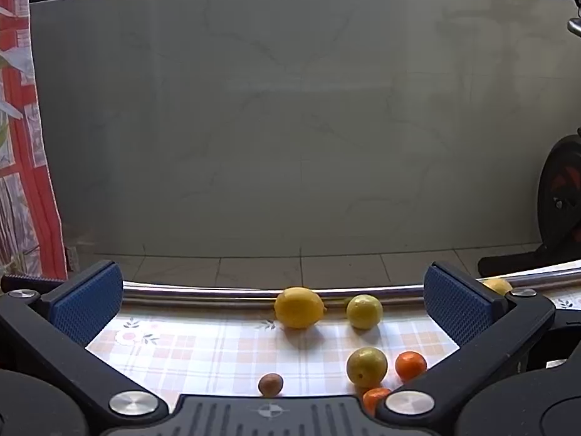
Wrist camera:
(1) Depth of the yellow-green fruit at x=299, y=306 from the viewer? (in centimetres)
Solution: 57.4cm.
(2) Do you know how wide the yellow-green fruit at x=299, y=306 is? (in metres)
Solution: 0.057m, roughly.
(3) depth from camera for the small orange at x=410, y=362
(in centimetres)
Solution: I'd say 47.5cm.
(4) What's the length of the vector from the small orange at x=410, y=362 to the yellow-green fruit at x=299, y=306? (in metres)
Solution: The distance is about 0.162m.
